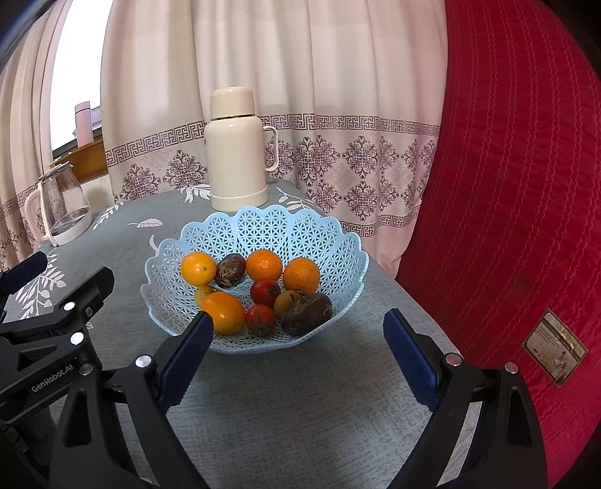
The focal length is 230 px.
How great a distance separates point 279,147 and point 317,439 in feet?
2.400

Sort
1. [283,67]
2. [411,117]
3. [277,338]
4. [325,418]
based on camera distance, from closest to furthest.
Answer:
[325,418] < [277,338] < [283,67] < [411,117]

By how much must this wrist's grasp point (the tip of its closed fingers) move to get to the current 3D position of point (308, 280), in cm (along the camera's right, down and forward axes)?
(0.8, -0.6, 8.6)

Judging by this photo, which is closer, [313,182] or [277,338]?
[277,338]

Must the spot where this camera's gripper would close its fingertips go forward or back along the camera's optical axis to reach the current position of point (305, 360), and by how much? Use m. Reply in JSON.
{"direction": "forward", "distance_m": 0.036}

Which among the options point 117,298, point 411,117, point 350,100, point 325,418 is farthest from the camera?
point 411,117

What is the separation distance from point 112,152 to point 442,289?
52.01 inches

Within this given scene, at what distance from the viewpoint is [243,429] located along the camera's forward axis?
0.380 ft

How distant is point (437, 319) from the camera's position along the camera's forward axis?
901 millimetres

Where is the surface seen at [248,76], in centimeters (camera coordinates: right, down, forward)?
(-14.4, -49.2, 51.7)

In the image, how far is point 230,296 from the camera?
0.193 m

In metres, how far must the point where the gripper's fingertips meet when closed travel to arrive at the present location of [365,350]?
0.080

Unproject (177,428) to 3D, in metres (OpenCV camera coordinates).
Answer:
(-0.085, 0.126, 0.108)

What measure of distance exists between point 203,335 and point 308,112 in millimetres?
639

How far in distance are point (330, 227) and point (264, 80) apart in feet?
1.843

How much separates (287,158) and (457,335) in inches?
39.01

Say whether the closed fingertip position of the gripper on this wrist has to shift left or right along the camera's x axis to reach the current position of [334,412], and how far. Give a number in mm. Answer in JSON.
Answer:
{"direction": "right", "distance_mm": 23}

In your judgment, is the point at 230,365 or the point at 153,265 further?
the point at 153,265

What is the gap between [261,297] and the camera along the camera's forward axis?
207 mm

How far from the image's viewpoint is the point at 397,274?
1161 millimetres

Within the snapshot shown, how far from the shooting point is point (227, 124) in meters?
0.366

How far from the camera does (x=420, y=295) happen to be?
1005 mm

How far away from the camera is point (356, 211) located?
0.837 metres

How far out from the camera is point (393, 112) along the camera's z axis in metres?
0.698

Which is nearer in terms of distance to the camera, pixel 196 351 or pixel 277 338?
pixel 196 351

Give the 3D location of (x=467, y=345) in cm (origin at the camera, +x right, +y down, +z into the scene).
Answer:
(71.2, 41.3, 71.9)

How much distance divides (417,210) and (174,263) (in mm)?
1068
